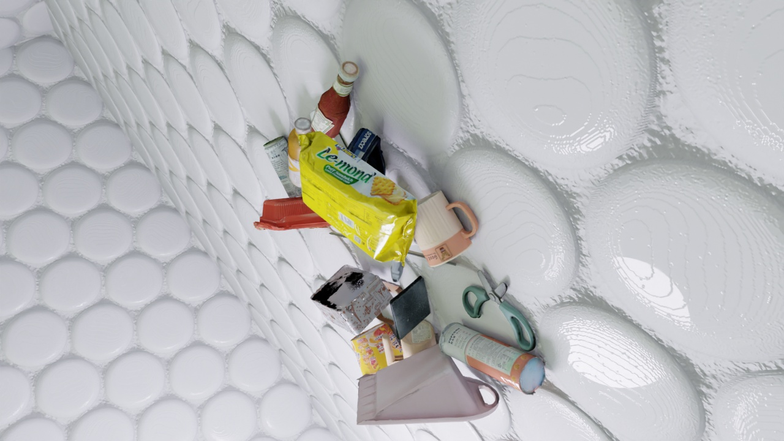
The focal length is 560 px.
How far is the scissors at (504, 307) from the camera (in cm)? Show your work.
Edge pixels: (461, 295), (536, 342)
Real span across the line of sight ≈ 16.0 cm
Span in pixels = √((536 − 461)² + (342 − 295)²) = 89 px
Depth = focal length × real span / span in pixels = 560 × 16.0 / 89 = 100.7 cm
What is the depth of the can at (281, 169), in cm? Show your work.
Edge pixels: (276, 137), (292, 197)
Real span across the line of sight ≈ 15.3 cm
Span in pixels = √((292 − 276)² + (197 − 137)²) = 62 px
Depth = focal length × real span / span in pixels = 560 × 15.3 / 62 = 138.2 cm
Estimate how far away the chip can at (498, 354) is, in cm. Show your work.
Edge pixels: (441, 334), (543, 380)
Real span across the line of sight ≈ 21.2 cm
Span in pixels = √((543 − 441)² + (380 − 334)²) = 112 px
Depth = focal length × real span / span in pixels = 560 × 21.2 / 112 = 106.0 cm
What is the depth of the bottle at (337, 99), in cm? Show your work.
Edge pixels: (353, 62), (321, 132)
Real span across the line of sight ≈ 14.0 cm
Span in pixels = √((353 − 321)² + (132 − 62)²) = 77 px
Depth = focal length × real span / span in pixels = 560 × 14.0 / 77 = 101.8 cm
